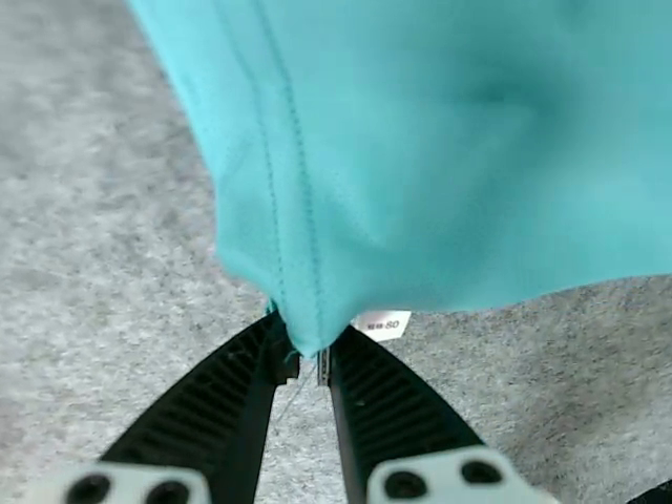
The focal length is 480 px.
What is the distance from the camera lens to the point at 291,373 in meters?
0.119

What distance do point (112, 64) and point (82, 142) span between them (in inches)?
0.77

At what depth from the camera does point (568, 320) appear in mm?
173

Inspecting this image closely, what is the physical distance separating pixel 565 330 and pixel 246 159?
13.6 cm

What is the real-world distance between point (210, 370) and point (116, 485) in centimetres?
3.3

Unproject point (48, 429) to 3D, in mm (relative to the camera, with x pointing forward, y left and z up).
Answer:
(170, 97, -65)

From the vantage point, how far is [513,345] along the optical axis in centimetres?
17.8

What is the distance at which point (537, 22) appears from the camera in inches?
3.94

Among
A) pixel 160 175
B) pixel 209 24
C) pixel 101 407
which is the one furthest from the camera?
pixel 101 407

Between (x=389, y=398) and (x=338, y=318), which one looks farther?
(x=338, y=318)

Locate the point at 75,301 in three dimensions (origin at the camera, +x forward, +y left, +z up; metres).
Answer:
(0.134, 0.069, -0.016)

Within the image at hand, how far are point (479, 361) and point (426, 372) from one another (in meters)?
0.020

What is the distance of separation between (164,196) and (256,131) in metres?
0.030

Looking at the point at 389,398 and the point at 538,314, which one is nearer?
the point at 389,398

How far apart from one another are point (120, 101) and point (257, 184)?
0.109 ft

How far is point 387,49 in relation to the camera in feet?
0.322

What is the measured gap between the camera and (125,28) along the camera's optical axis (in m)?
0.093

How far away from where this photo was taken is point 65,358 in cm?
14.8

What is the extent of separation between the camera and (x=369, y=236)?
0.401ft

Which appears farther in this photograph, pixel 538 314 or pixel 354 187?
pixel 538 314

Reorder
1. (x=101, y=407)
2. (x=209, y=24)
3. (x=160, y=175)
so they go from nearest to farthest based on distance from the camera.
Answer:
(x=209, y=24)
(x=160, y=175)
(x=101, y=407)

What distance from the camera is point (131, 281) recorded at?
13.3 cm

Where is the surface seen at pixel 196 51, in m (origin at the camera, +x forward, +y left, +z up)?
(0.094, 0.025, 0.038)
